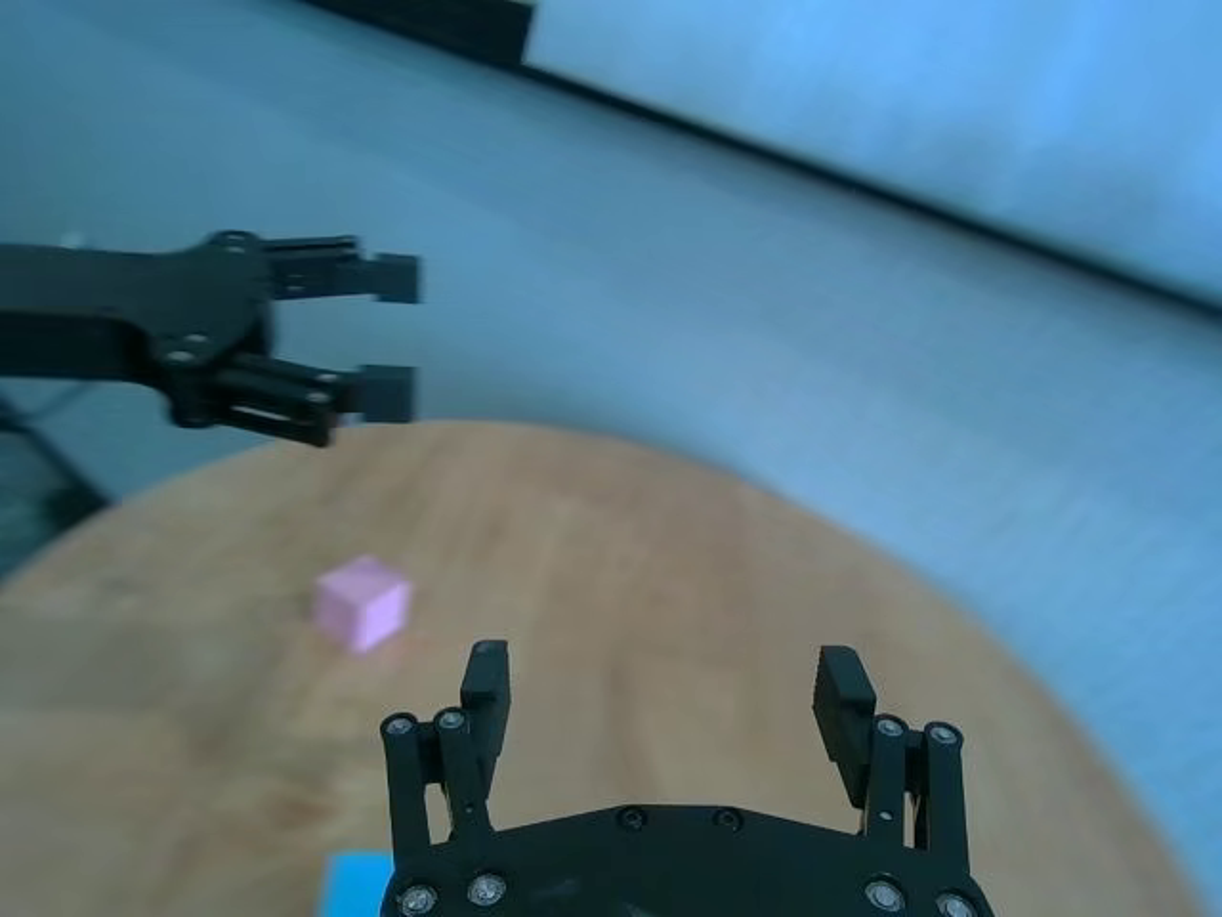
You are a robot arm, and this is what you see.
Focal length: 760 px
### How about the pink block, does it exceed 3 in across?
no

### Find the depth of the pink block.
~14.1 in

